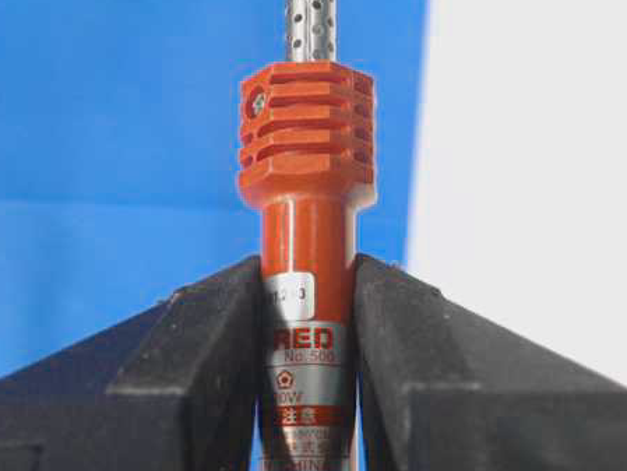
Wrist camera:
**Depth of pixel (321, 217) from the viewer?
Options: 0.149 metres | 0.378 metres | 0.603 metres | 0.237 metres**
0.149 metres

**closest to cam between pixel (447, 101) and pixel (312, 94)?
Options: pixel (312, 94) | pixel (447, 101)**
pixel (312, 94)

**please estimate depth for the iron seen at (306, 252)
Options: 0.148 metres | 0.280 metres**
0.148 metres

**Estimate how far from the lens pixel (159, 376) is.
Options: 0.016 metres | 0.029 metres | 0.089 metres | 0.051 metres**
0.089 metres

